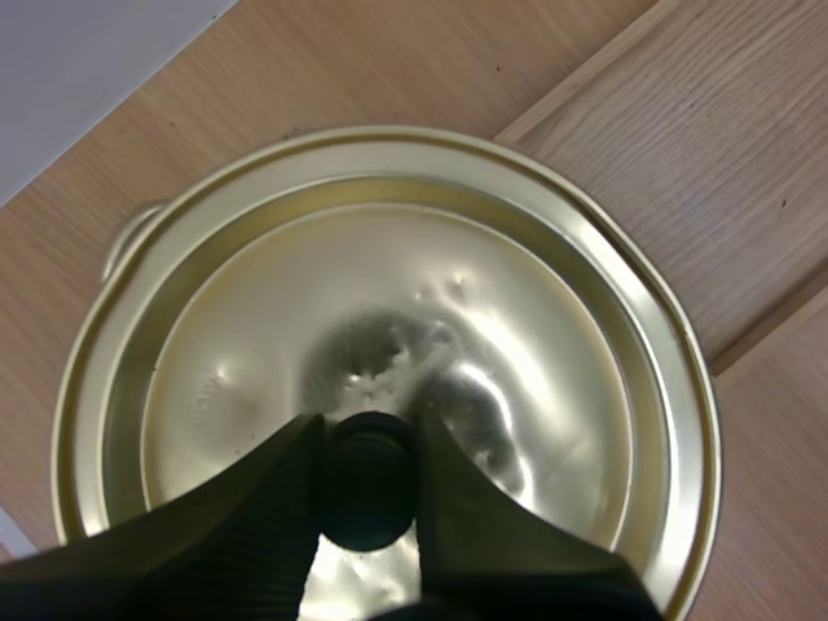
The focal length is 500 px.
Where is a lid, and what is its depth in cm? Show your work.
Pixel: (395, 271)
Edge pixels: (91, 314), (712, 394)
Apparent size = √((712 − 91)² + (394 − 314)²) = 626 px
True size ≈ 16.1 cm
Depth = focal length × true size ÷ apparent size = 500 × 16.1 ÷ 626 = 12.9 cm
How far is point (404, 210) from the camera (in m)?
0.135
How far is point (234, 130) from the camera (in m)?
0.262
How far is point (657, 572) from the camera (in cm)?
12.6
